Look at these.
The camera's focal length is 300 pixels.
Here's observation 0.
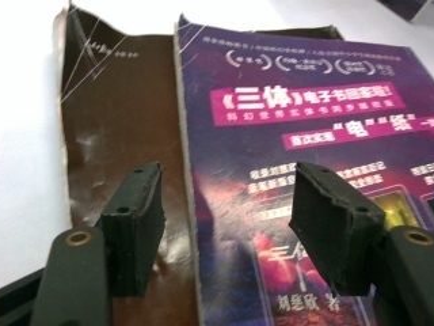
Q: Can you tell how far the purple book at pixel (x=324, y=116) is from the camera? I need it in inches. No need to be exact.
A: Approximately 7 in
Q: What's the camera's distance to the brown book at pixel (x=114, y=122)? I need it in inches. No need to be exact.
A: Approximately 6 in
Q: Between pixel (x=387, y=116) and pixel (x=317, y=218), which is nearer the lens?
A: Pixel (x=317, y=218)
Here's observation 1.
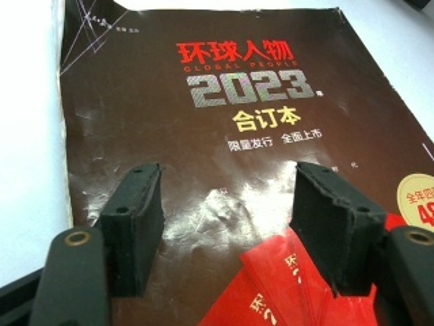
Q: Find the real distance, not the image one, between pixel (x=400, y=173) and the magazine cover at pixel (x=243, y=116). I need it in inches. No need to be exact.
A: Approximately 4 in
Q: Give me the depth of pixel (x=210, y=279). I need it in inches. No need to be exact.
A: Approximately 5 in
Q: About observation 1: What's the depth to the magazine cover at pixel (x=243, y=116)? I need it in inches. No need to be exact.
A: Approximately 6 in
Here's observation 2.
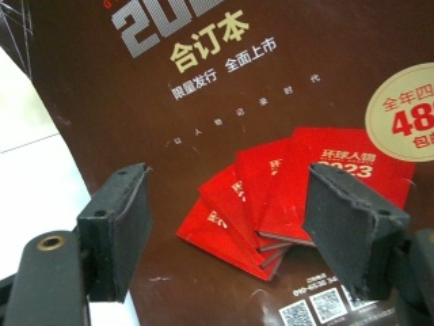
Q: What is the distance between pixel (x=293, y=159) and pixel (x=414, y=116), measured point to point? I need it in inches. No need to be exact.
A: Approximately 2 in
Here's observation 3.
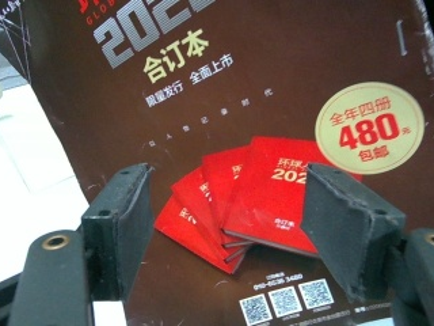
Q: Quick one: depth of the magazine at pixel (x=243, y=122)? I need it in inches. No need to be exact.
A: Approximately 6 in
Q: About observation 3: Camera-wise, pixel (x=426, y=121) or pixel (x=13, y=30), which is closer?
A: Pixel (x=426, y=121)
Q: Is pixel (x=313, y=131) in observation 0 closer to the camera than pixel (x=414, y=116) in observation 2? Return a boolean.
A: False
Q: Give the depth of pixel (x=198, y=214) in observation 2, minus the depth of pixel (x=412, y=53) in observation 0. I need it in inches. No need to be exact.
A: -2 in
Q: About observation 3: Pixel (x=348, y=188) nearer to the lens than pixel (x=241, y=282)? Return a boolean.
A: True
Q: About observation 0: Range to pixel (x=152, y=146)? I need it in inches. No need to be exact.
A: Approximately 6 in
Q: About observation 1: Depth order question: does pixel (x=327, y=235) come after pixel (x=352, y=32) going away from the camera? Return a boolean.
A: False
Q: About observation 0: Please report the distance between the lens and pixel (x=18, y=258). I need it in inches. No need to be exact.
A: Approximately 4 in
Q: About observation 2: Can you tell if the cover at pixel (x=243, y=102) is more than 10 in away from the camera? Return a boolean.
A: False
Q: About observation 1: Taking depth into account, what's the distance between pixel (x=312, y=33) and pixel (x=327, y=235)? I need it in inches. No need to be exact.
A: Approximately 7 in
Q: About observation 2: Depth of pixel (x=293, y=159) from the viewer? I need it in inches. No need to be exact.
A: Approximately 6 in
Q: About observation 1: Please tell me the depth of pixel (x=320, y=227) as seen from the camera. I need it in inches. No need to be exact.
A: Approximately 3 in
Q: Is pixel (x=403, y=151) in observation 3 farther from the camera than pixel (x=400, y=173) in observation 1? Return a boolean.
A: False
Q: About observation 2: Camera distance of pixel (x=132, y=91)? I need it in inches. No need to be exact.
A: Approximately 7 in
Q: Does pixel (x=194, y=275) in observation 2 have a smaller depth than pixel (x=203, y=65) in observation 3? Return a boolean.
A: False
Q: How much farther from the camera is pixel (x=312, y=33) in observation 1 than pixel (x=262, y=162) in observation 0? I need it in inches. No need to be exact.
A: 3 in
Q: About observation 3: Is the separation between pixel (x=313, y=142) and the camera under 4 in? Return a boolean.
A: False
